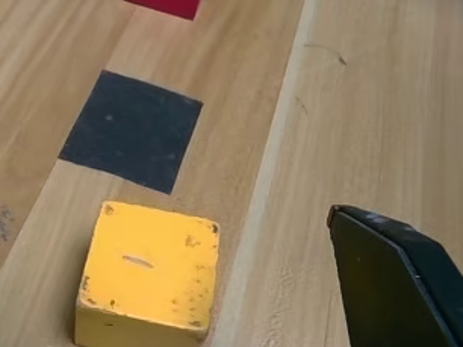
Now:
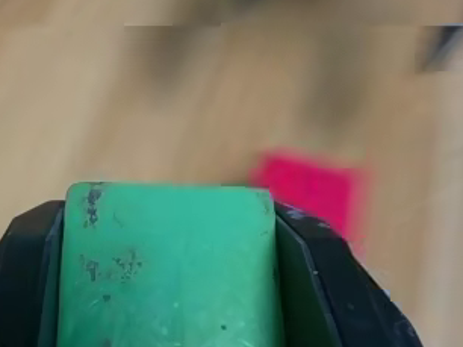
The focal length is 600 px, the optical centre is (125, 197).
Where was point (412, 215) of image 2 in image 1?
[233, 93]
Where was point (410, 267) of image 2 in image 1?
[226, 132]
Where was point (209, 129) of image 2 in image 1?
[57, 18]
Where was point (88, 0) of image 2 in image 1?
out of view
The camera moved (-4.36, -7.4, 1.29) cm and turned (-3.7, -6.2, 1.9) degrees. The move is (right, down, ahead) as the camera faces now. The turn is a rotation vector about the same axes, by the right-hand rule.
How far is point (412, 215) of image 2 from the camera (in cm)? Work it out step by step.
Same point in image 1: (233, 93)
Lens distortion: small
With the camera's turn undone = (233, 93) rotated by (3.7, 6.2, -1.9) degrees = (299, 45)
Parallax in y = 45 - 215 = -170 px
Pixels from centre = 45 - 197 = -152 px
Depth = (focal length · move down - pixels from centre · move ahead) / parallax = (600 · (-7.4) - (-152) · 1.29) / (-170) = (-4440 - (-196.08)) / (-170) = -4243.92 / (-170) = 25.0 cm
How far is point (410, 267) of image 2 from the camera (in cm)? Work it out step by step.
Same point in image 1: (226, 132)
Lens distortion: small
With the camera's turn undone = (226, 132) rotated by (3.7, 6.2, -1.9) degrees = (293, 86)
Parallax in y = 86 - 267 = -181 px
Pixels from centre = 86 - 197 = -111 px
Depth = (focal length · move down - pixels from centre · move ahead) / parallax = (600 · (-7.4) - (-111) · 1.29) / (-181) = (-4440 - (-143.19)) / (-181) = -4296.81 / (-181) = 23.7 cm
